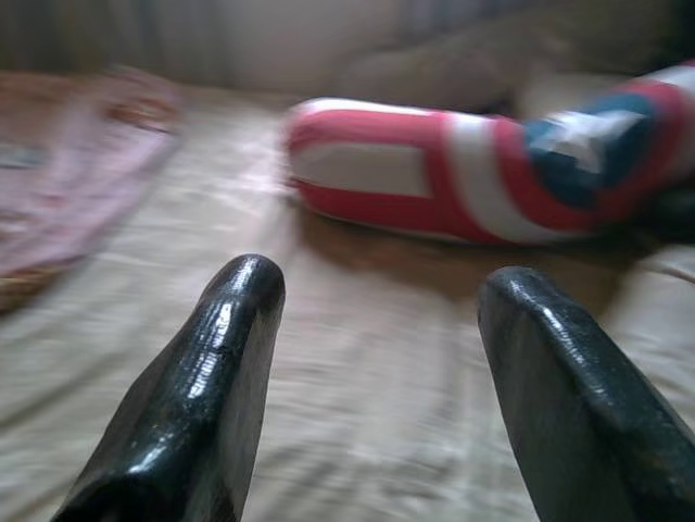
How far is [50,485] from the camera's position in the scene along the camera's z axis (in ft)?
1.273

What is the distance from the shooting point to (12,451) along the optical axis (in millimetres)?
410

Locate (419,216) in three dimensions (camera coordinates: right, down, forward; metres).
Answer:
(0.104, -0.071, 0.680)

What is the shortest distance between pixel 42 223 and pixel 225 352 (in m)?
0.728

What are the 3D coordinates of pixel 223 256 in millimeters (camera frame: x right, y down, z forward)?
(-200, -10, 674)

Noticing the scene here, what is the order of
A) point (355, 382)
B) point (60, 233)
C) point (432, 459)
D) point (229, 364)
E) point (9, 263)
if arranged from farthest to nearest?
point (60, 233)
point (9, 263)
point (355, 382)
point (432, 459)
point (229, 364)

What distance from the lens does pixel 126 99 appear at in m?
1.012

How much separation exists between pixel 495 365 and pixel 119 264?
2.172 ft

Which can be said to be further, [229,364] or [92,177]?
[92,177]

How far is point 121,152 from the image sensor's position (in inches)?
33.68

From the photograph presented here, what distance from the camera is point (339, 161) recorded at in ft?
2.234

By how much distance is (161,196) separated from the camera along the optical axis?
0.811 metres

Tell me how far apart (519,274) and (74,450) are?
476mm

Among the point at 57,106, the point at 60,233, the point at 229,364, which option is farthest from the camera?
the point at 57,106

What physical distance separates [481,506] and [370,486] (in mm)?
102

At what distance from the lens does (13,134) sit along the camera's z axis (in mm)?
904

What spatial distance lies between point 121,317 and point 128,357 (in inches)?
2.93

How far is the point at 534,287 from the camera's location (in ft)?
0.281

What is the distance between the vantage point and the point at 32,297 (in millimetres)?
565

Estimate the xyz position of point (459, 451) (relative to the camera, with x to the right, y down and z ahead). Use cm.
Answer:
(10.7, 19.0, 43.8)

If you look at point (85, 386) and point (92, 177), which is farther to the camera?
point (92, 177)

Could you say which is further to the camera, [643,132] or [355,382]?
[643,132]

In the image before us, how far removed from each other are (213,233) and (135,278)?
0.149 m
